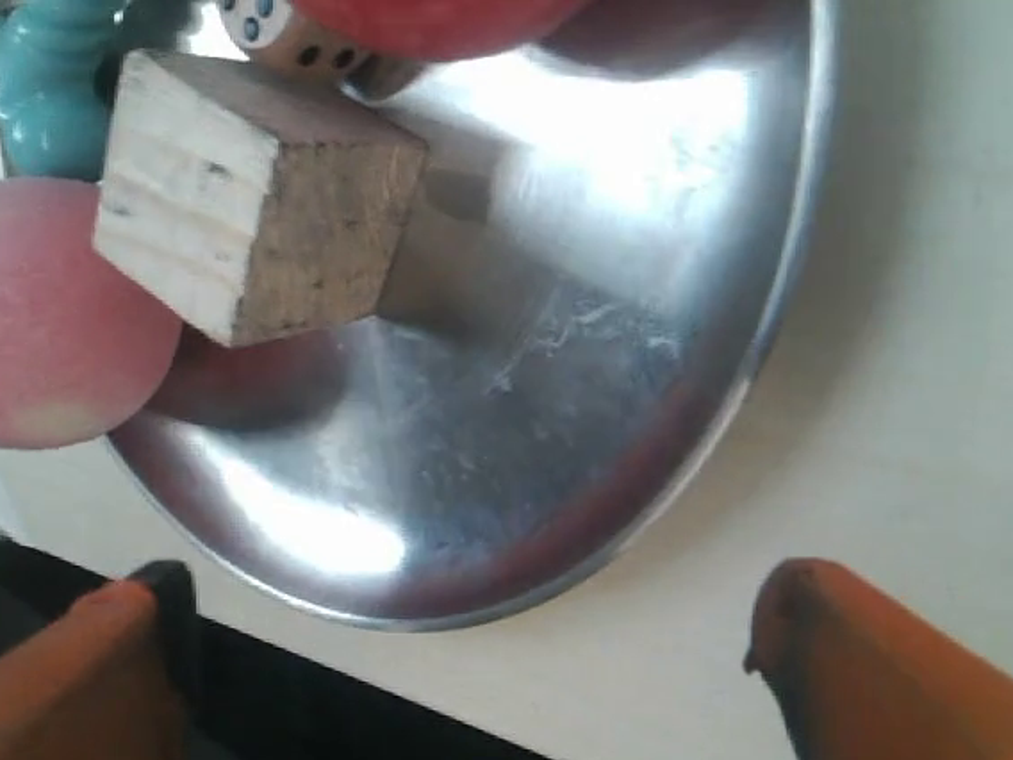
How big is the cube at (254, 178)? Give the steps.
True span ≈ 6.4 cm
Opposite edges: (205, 333), (286, 82)
Apparent span = √((286 − 205)² + (333 − 82)²) = 264 px
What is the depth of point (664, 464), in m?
0.189
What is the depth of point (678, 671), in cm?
21.4
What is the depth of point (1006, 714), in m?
0.081
